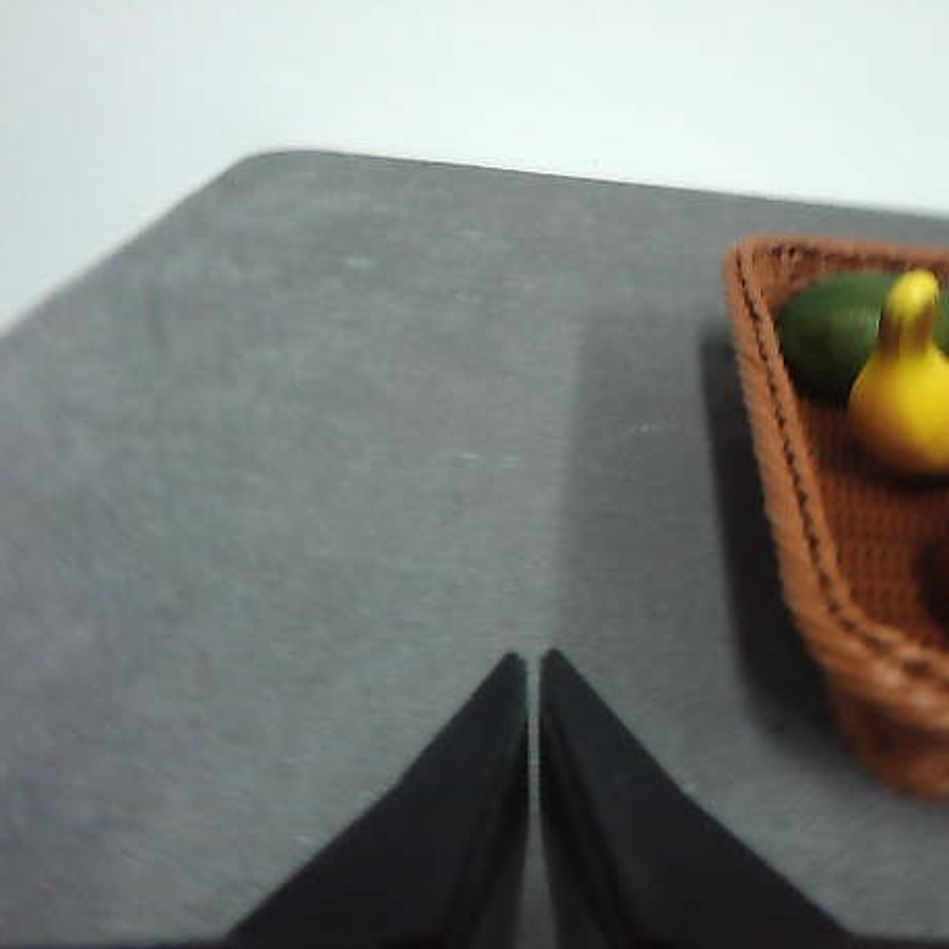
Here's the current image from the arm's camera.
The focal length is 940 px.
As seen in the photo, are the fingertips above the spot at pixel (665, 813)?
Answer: Yes.
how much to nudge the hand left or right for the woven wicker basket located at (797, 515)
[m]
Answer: 0.070m right.
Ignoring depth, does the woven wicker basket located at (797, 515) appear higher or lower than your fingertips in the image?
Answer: In the image, the woven wicker basket located at (797, 515) appears higher than the fingertips.
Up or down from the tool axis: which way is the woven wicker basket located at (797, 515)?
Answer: In the tool frame, pointing straight at the woven wicker basket located at (797, 515) requires the gripper to move down.
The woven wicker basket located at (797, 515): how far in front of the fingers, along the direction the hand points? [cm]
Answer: The woven wicker basket located at (797, 515) is 12.8cm ahead.
